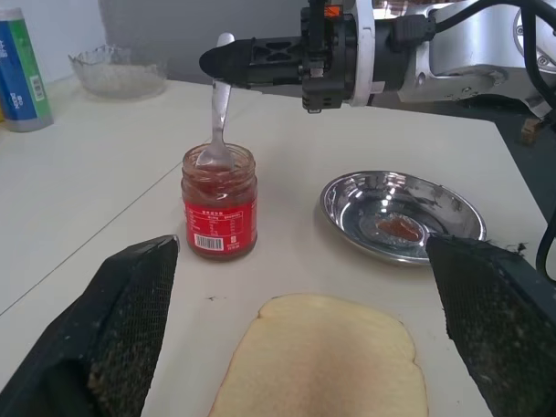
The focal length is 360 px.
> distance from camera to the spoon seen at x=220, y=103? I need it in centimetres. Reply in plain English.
24.6 centimetres.
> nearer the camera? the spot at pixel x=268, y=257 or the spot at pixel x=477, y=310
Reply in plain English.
The spot at pixel x=477, y=310 is the nearer one.
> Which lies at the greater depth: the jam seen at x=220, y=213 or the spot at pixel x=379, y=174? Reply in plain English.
The spot at pixel x=379, y=174, it's more distant.
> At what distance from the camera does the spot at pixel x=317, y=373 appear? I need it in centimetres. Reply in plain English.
Its depth is about 19.5 centimetres.
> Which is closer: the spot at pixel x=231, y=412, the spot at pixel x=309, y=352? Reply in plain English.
the spot at pixel x=231, y=412
